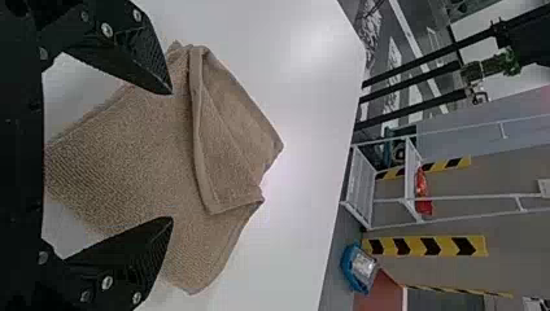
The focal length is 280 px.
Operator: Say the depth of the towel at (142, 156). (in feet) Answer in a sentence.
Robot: The towel at (142, 156) sits 0.8 feet from the camera.
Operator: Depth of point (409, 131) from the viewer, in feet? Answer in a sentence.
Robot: From the viewpoint of this photo, point (409, 131) is 8.4 feet away.
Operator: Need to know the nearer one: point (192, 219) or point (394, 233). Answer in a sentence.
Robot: Between point (192, 219) and point (394, 233), the one more in the foreground is point (192, 219).
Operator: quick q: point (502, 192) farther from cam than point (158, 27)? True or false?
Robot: true
